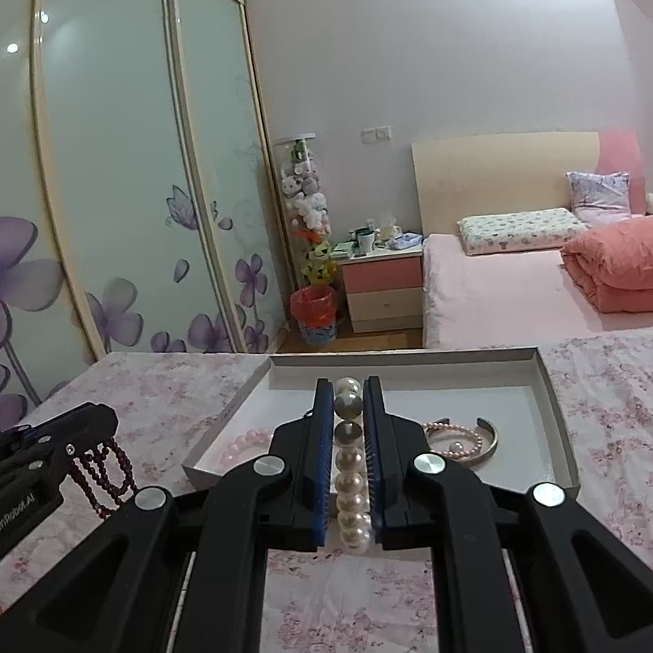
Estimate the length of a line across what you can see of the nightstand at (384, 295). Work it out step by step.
Real size ~ 47.5 cm
Edges: (380, 248), (387, 330)
Size in the image = sqrt((387 - 380)**2 + (330 - 248)**2) = 82 px
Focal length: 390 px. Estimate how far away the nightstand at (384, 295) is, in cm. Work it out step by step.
Distance from the camera = focal length * real size / size in the image = 390 * 47.5 / 82 = 225.9 cm
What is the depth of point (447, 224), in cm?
221.3
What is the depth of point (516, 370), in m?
0.396
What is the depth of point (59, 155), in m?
0.857
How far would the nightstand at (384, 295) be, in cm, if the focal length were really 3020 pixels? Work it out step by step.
Distance from the camera = focal length * real size / size in the image = 3020 * 47.5 / 82 = 1749.4 cm
